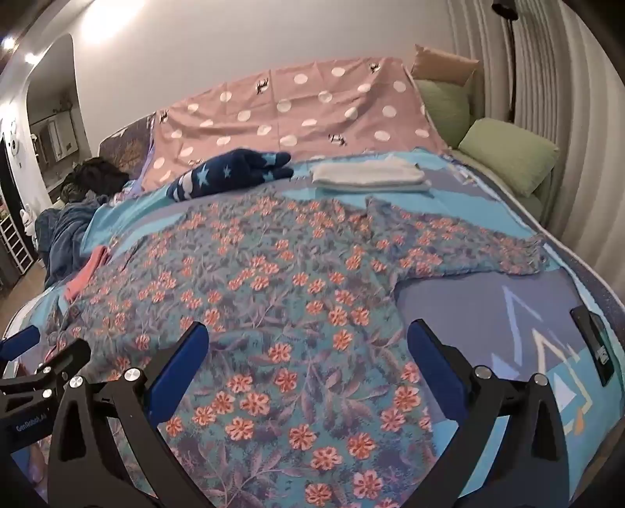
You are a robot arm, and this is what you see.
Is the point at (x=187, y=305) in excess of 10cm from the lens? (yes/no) yes
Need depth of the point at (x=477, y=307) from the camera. 19.7cm
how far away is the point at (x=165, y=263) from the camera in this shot 32.0cm
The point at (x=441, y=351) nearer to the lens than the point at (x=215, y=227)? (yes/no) yes
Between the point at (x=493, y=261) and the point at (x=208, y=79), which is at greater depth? the point at (x=208, y=79)
